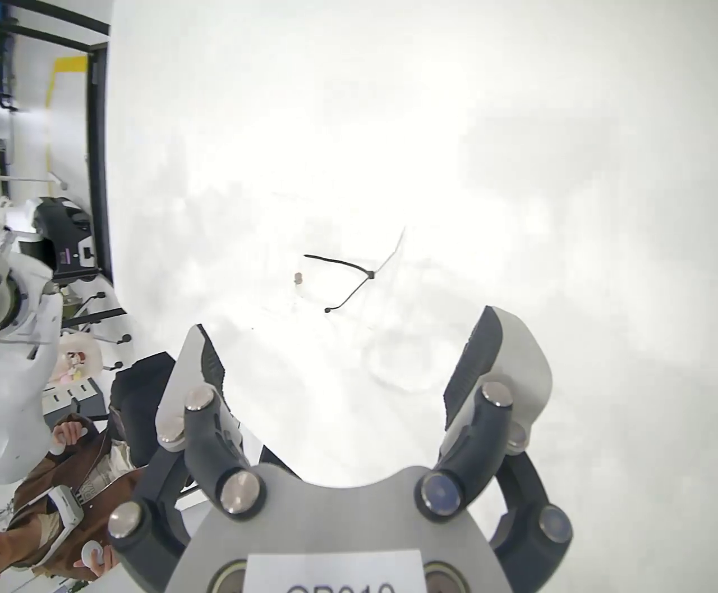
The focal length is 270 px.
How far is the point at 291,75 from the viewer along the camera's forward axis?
8.11 inches

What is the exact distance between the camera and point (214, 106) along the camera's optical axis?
258 millimetres

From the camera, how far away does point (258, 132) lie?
237 mm

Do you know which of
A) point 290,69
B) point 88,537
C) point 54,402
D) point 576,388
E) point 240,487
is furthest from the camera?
point 54,402

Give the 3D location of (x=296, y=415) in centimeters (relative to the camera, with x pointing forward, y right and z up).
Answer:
(30.0, -5.8, -13.6)

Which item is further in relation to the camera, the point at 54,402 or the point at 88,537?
the point at 54,402

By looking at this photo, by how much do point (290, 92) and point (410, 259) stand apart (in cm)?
16.7

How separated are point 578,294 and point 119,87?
564mm

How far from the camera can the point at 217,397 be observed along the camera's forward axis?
0.080m

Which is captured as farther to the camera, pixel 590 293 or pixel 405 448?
pixel 405 448

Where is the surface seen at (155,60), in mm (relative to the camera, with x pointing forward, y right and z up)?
(289, -226, 276)

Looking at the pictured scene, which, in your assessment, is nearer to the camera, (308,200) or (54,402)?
(308,200)

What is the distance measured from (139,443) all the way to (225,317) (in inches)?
33.29

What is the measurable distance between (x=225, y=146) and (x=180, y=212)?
0.375 ft

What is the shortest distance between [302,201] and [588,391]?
241 millimetres

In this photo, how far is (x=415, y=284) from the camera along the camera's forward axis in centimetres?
19.5

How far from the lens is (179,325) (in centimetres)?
38.8

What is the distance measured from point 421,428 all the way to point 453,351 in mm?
76

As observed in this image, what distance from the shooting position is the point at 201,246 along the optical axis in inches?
12.63

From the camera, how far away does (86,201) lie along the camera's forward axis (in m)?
1.791

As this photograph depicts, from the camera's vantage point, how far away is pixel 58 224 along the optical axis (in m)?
1.498

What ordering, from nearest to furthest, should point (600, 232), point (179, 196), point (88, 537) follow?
1. point (600, 232)
2. point (179, 196)
3. point (88, 537)

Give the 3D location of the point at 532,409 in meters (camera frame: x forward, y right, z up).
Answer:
(0.075, 0.053, -0.033)
